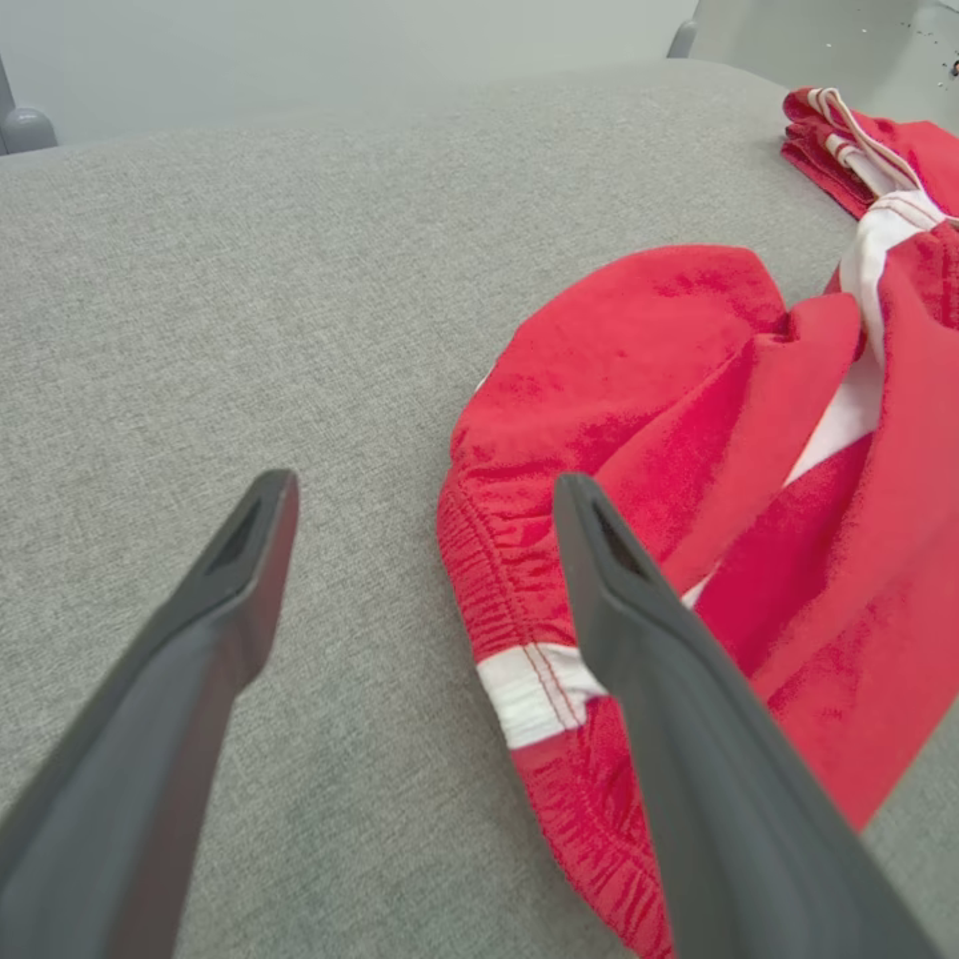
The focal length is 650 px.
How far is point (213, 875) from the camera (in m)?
0.146
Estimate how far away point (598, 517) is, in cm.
9.1
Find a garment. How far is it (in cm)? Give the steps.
Location: (781, 434)
Opposite edges: (599, 271), (918, 746)
Span in the image = √((918 - 599)² + (746 - 271)²) = 572 px
True span ≈ 16.4 cm
Depth = focal length × true span / span in the image = 650 × 16.4 / 572 = 18.6 cm
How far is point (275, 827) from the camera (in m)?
0.153
